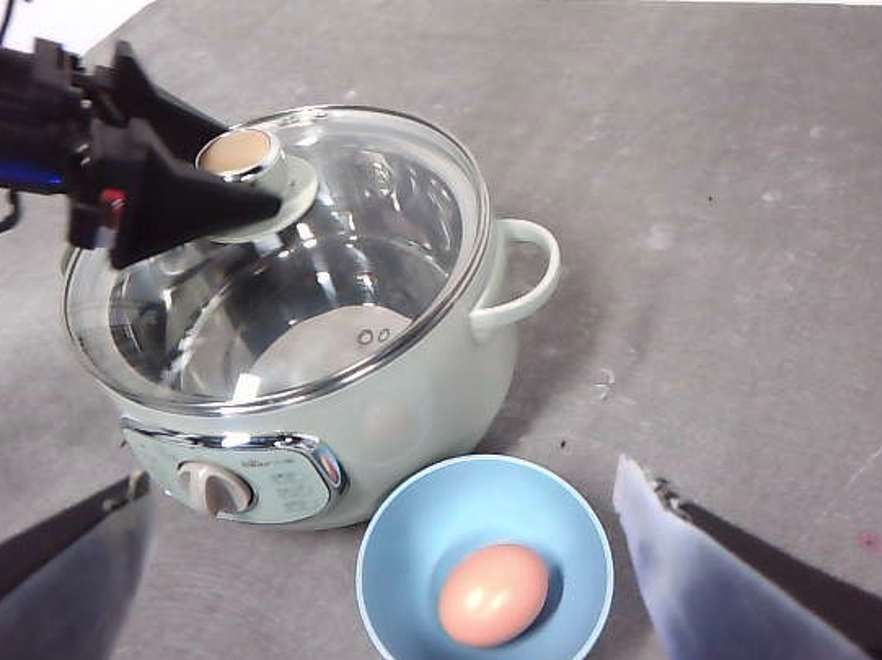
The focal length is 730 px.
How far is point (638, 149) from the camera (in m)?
0.597
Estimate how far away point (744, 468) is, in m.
0.407
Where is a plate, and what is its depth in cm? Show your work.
Position in the image: (396, 587)
Opposite edges: (356, 579), (615, 579)
Size in pixels = 615 - 356 = 259 px
Physical size ≈ 12.1 cm
Depth = focal length × physical size / size in pixels = 730 × 12.1 / 259 = 34.1 cm
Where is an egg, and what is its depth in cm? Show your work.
Position in the image: (493, 594)
Opposite edges: (452, 637), (536, 553)
Size in pixels = √((536 - 452)² + (637 - 553)²) = 119 px
Physical size ≈ 5.8 cm
Depth = focal length × physical size / size in pixels = 730 × 5.8 / 119 = 35.6 cm
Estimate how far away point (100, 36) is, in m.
1.011
